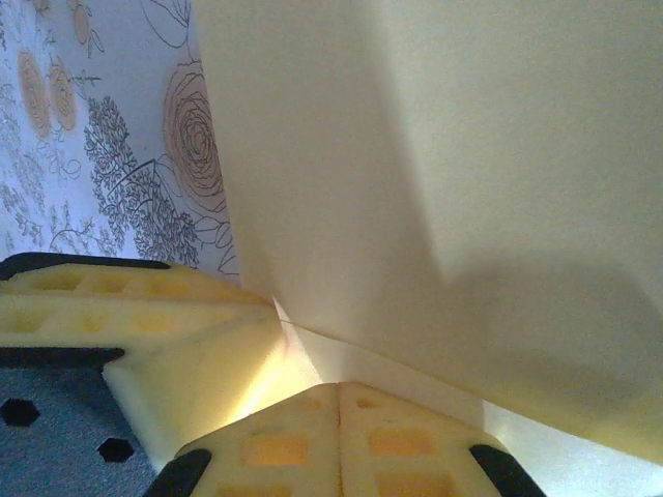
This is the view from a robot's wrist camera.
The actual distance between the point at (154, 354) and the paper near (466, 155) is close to 6.4 centimetres.
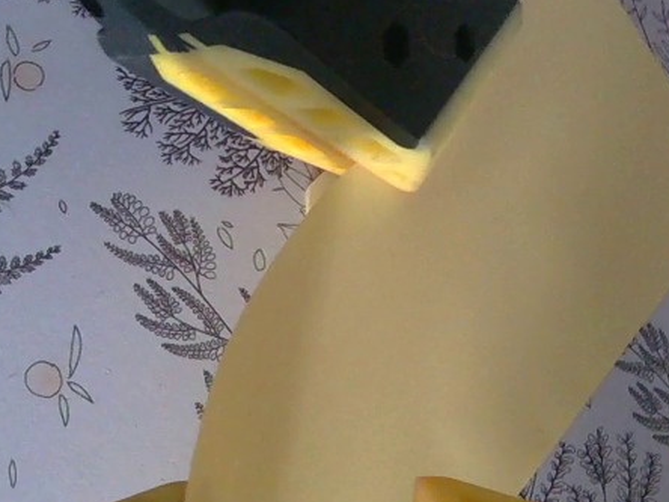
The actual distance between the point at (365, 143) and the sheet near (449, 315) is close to 6.5 centimetres.
